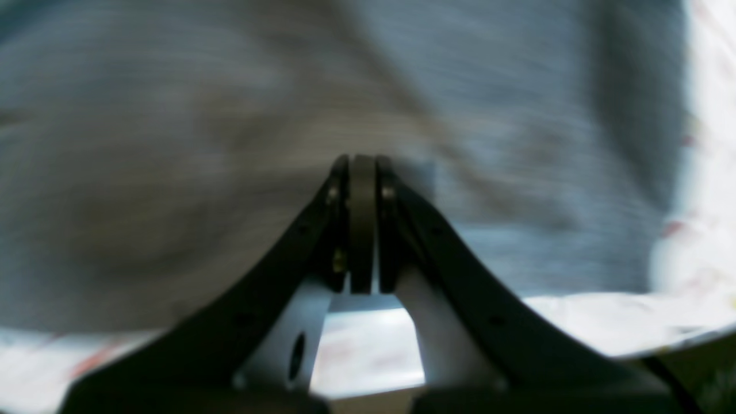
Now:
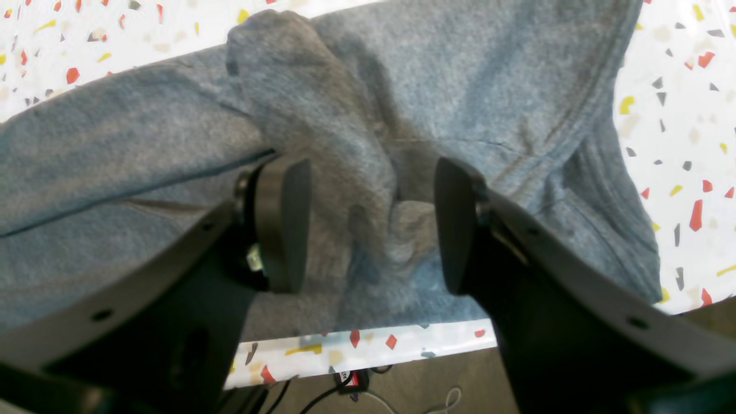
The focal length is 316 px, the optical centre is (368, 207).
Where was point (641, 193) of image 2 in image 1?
out of view
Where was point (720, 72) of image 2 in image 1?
out of view
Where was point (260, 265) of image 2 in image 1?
on the gripper
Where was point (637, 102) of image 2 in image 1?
out of view
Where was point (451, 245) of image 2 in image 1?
on the gripper
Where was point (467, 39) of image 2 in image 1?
out of view
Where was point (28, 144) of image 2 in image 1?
out of view
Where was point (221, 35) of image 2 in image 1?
out of view
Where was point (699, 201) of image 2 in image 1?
out of view
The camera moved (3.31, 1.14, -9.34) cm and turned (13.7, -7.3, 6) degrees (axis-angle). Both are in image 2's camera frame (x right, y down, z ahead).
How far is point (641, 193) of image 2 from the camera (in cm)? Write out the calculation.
Same point in image 1: out of view, so can't triangulate
Depth by eye ≈ 21.1 cm
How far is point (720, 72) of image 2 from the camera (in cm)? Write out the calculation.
Same point in image 1: out of view, so can't triangulate
Depth by eye ≈ 20.0 cm
